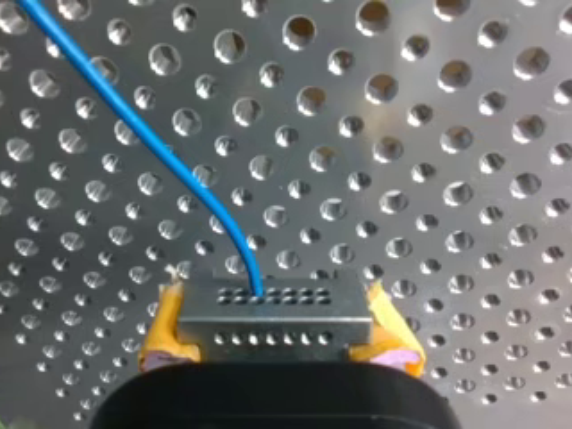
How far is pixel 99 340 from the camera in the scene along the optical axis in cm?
23.6

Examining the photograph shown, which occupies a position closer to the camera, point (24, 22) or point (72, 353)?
point (24, 22)

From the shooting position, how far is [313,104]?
164mm

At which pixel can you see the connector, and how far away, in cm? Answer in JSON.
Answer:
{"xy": [274, 310], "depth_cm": 11.6}

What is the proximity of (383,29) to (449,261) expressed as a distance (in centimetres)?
8.7

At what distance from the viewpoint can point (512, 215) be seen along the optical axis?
0.180 m

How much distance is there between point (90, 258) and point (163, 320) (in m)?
0.100

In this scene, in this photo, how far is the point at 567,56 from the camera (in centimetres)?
14.9

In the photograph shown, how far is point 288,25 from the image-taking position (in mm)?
150

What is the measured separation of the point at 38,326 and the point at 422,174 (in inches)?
6.94

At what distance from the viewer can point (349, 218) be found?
0.186 meters

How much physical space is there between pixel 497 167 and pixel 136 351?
0.168 metres

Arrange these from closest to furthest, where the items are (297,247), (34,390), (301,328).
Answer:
(301,328) → (297,247) → (34,390)

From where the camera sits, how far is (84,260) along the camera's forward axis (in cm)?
20.8

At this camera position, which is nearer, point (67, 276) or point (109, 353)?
point (67, 276)

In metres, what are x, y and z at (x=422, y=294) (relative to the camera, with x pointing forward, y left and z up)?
(0.204, -0.051, -0.030)

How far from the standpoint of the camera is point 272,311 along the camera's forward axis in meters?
0.116

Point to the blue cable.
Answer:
[143,134]

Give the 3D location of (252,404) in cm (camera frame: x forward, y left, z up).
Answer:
(7.6, 0.5, -2.7)
